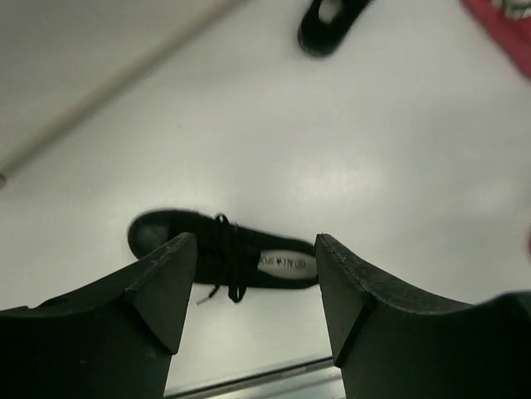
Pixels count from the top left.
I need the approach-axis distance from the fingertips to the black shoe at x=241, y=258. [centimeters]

11.2cm

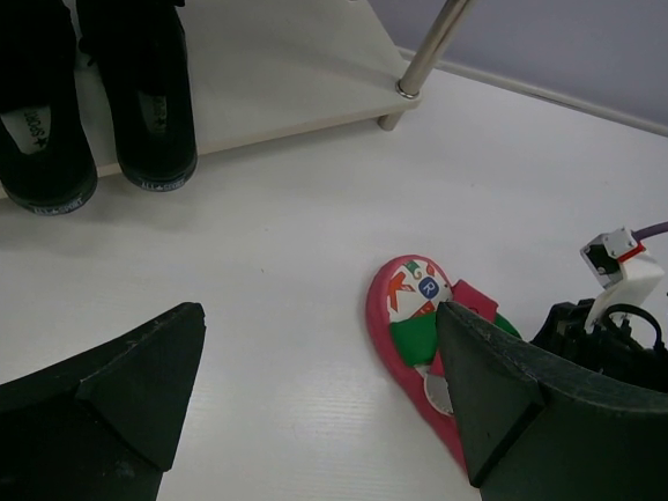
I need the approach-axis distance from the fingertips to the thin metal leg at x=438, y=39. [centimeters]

38.0cm

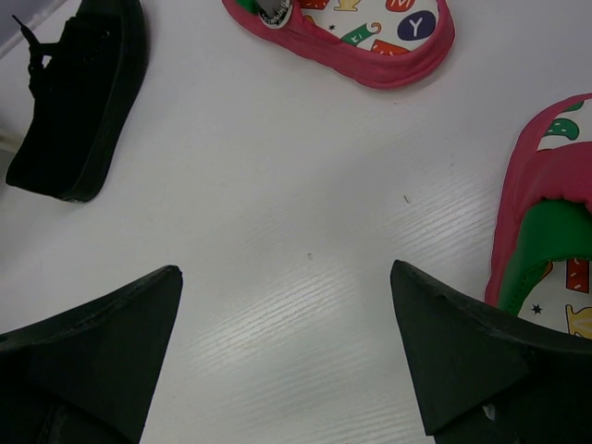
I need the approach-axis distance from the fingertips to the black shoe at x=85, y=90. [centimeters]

26.1cm

